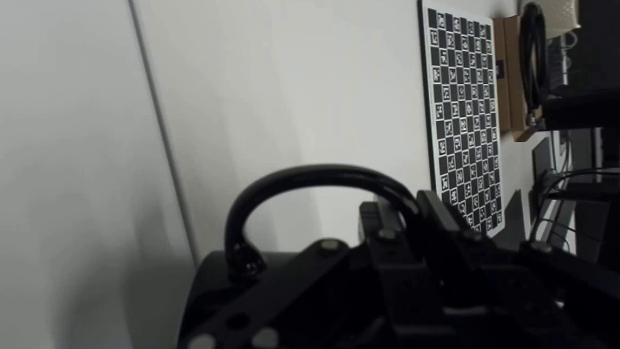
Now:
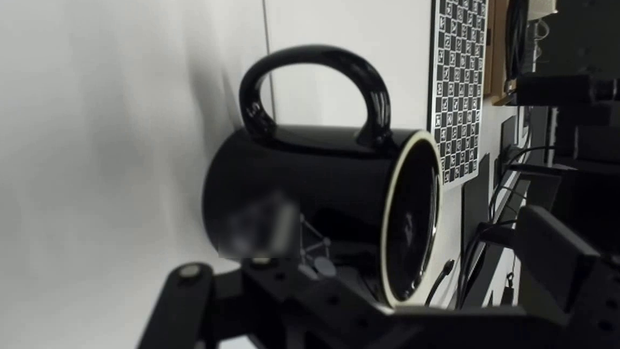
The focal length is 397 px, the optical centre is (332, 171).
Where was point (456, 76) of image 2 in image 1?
[462, 126]
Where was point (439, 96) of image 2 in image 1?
[443, 155]
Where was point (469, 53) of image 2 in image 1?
[476, 97]
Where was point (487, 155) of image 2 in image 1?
[517, 192]
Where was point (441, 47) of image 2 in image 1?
[439, 101]
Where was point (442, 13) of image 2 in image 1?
[436, 64]
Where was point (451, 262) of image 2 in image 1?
hidden
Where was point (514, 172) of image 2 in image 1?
[553, 201]
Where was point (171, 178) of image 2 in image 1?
out of view
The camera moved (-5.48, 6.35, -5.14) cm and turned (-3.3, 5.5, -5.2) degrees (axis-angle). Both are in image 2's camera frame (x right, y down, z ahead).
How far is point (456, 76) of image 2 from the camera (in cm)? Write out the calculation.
Match in image 1: (462, 126)
Lens distortion: small
With the camera's turn undone = (462, 126) rotated by (3.3, -5.5, 5.2) degrees = (426, 114)
Parallax in y = 114 - 76 = 38 px
Pixels from centre = 114 - 171 = -57 px
Depth = (focal length · move down - pixels from centre · move ahead) / parallax = (397 · 6.35 - (-57) · (-5.14)) / 38 = (2520.95 - 292.98) / 38 = 2227.97 / 38 = 58.6 cm
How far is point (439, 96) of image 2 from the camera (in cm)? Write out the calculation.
Match in image 1: (443, 155)
Lens distortion: small
With the camera's turn undone = (443, 155) rotated by (3.3, -5.5, 5.2) degrees = (405, 141)
Parallax in y = 141 - 96 = 45 px
Pixels from centre = 141 - 171 = -30 px
Depth = (focal length · move down - pixels from centre · move ahead) / parallax = (397 · 6.35 - (-30) · (-5.14)) / 45 = (2520.95 - 154.2) / 45 = 2366.75 / 45 = 52.6 cm
